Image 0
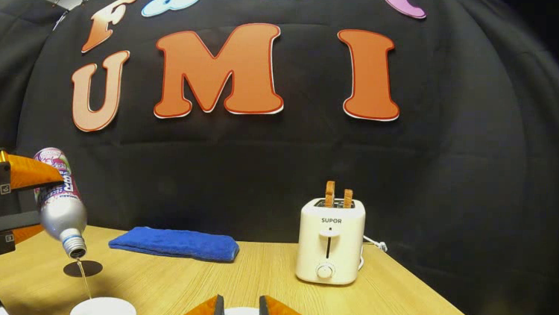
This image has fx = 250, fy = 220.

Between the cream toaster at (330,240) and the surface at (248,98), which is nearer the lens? The cream toaster at (330,240).
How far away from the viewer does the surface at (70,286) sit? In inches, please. 9.2 inches.
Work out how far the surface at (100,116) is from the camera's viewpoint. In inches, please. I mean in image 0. 23.3 inches.
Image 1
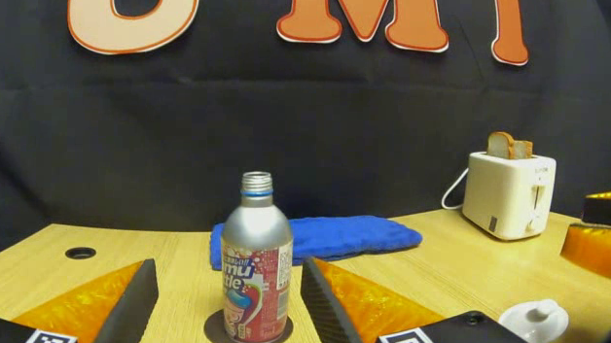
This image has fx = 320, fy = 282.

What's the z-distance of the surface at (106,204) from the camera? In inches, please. 18.8 inches.
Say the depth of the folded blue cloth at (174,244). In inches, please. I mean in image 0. 19.6 inches.
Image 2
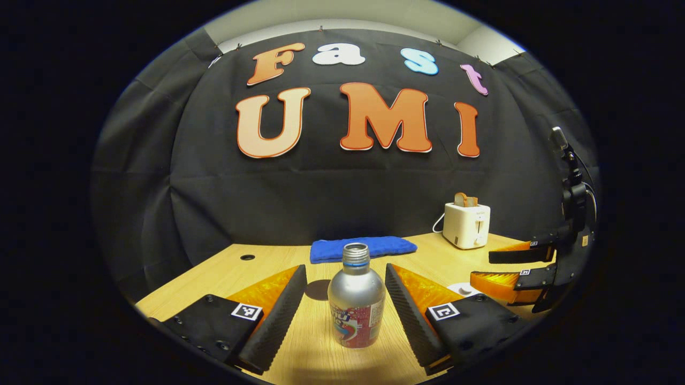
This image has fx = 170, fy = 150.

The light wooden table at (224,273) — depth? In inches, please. 13.0 inches.
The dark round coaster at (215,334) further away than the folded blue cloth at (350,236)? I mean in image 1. No.
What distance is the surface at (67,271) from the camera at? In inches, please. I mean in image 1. 12.7 inches.
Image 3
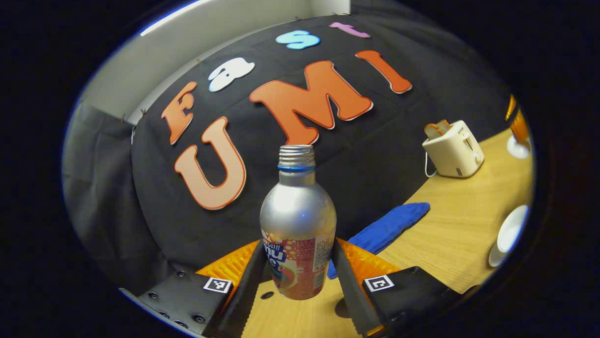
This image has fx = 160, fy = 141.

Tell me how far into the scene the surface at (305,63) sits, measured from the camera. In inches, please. 18.4 inches.
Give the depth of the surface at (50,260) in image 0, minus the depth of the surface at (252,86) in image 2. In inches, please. -6.3 inches.
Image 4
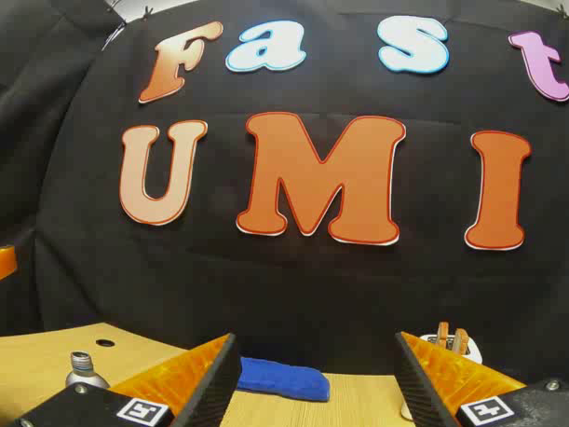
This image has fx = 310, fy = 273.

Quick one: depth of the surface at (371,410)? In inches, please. 16.9 inches.
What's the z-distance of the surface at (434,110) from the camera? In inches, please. 21.4 inches.
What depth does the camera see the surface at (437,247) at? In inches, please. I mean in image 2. 18.6 inches.
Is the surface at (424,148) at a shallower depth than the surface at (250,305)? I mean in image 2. No.
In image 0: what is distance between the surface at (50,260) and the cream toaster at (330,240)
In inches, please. 24.1 inches.
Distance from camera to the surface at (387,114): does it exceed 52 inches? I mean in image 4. No.
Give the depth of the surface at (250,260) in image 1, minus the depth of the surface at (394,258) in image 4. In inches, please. -12.8 inches.
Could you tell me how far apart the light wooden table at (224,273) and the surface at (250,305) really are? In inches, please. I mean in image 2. 15.7 inches.
